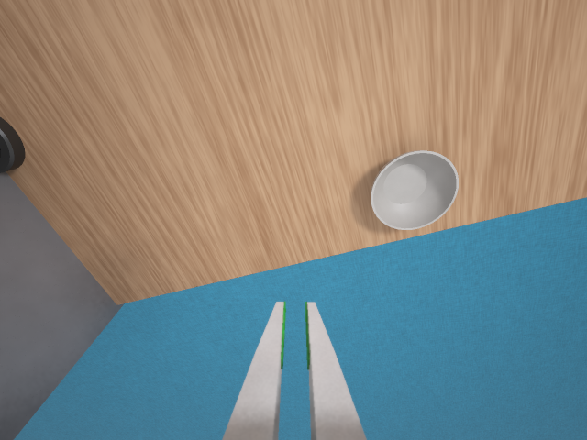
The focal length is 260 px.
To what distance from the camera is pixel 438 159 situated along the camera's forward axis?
35.3cm

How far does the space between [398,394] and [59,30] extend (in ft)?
7.297

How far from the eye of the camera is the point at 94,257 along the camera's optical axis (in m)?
0.481

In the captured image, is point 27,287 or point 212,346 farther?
point 212,346

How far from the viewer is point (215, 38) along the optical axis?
0.318 m

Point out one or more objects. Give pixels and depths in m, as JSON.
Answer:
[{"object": "bowl", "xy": [414, 190], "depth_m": 0.398}]

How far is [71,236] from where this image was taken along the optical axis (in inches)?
18.12

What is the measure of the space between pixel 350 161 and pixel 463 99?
0.164 meters

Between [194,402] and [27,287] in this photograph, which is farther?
[194,402]

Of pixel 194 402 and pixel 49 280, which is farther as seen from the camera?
pixel 194 402

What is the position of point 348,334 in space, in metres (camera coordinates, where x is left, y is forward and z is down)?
(-0.311, 1.465, 0.652)

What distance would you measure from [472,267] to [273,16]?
1.357 metres

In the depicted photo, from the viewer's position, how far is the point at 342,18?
30.6 cm

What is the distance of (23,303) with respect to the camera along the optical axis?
15.24 inches

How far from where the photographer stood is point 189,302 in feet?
4.542

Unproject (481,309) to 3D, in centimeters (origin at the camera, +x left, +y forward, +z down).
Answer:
(-99.0, 134.9, 47.0)

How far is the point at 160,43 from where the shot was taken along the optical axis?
323 mm

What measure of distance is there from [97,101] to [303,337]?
1.454 metres
